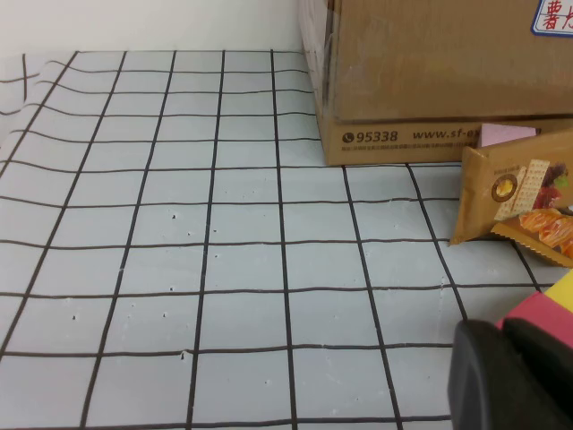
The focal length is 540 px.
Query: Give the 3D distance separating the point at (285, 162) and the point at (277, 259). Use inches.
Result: 4.1 inches
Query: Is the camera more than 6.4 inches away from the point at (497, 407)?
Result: no
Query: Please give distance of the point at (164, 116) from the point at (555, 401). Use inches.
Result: 16.7 inches
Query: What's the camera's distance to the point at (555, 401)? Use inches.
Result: 3.2 inches
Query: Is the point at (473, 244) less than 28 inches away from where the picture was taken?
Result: yes
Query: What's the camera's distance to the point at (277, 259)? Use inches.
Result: 12.9 inches
